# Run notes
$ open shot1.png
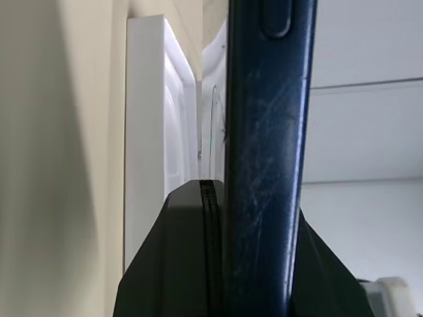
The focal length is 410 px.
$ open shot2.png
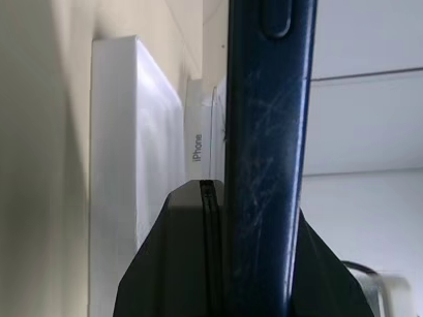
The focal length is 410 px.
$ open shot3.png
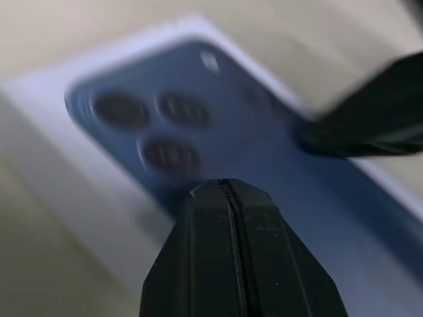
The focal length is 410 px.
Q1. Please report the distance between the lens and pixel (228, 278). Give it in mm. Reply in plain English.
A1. It's roughly 63 mm from the lens.

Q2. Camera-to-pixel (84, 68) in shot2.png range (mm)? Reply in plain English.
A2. About 201 mm.

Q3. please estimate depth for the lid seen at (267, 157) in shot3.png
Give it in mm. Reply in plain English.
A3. That's 130 mm.

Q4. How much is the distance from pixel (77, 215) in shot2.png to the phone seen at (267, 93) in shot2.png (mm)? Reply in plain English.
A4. About 148 mm.

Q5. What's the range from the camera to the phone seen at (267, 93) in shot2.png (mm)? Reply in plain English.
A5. 57 mm.

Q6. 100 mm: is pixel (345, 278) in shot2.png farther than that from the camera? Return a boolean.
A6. false

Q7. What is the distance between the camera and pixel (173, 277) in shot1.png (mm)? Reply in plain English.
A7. Approximately 65 mm.

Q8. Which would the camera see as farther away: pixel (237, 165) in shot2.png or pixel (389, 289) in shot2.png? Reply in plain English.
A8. Pixel (389, 289) in shot2.png is farther.

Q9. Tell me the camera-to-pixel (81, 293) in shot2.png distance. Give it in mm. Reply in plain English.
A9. About 182 mm.

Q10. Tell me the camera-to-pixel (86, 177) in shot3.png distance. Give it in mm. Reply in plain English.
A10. Estimated at 102 mm.

